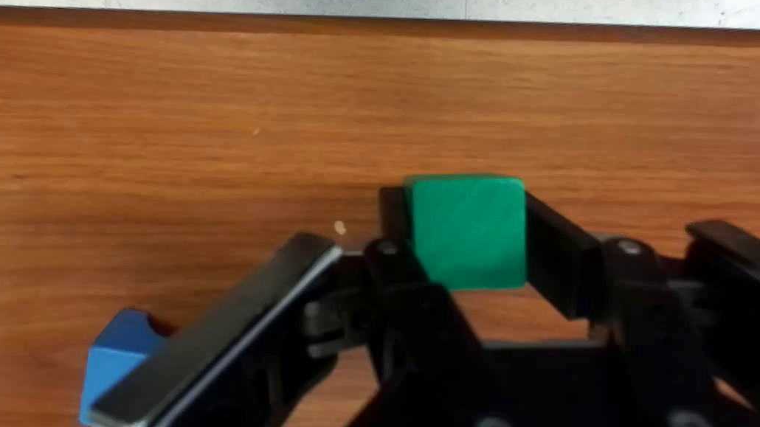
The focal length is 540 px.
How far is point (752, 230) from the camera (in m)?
0.22
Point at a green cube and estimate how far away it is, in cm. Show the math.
Location: (468, 207)
Edge pixels: (411, 233), (526, 230)
Apparent span = √((526 − 411)² + (233 − 230)²) = 115 px
True span ≈ 3.0 cm
Depth = focal length × true span / apparent span = 540 × 3.0 / 115 = 14.1 cm
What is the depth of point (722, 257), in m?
0.12
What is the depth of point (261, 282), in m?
0.11
